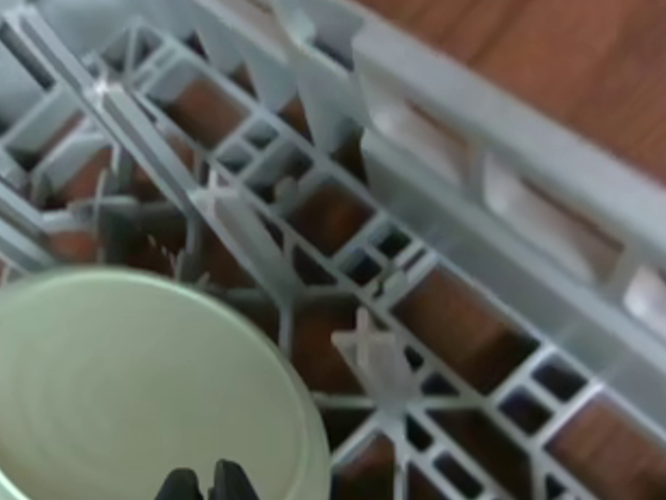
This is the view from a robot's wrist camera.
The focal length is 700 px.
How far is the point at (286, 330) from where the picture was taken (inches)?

9.5 inches

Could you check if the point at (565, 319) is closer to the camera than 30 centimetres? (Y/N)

Y

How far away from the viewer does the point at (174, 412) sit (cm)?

15.6 centimetres

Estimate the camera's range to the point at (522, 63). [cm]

28.3 centimetres

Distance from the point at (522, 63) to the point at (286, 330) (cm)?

13.6 centimetres

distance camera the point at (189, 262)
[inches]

10.0 inches

